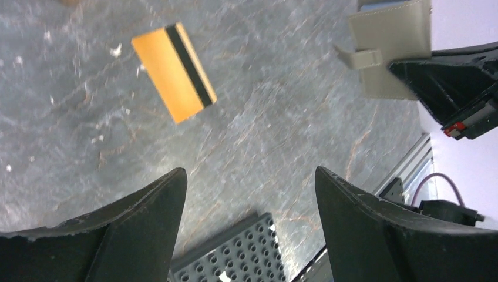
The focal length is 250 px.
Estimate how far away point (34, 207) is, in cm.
18.8
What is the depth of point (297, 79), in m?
0.353
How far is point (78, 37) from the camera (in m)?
0.200
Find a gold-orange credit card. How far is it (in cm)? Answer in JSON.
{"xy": [163, 47], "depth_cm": 24.1}
